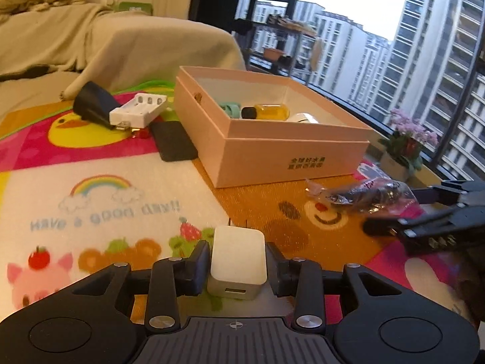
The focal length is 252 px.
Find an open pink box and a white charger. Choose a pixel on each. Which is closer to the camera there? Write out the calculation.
Open pink box: at (288, 155), depth ≈ 23.4 cm
White charger: at (238, 269), depth ≈ 12.3 cm
Compare the depths: 12.3 < 23.4
Answer: white charger
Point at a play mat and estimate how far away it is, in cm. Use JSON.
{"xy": [108, 182], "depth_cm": 20.2}
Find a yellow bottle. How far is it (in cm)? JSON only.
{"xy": [273, 111], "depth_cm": 37.2}
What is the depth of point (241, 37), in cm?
245.1
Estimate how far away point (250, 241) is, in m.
0.136
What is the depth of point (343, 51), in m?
2.071
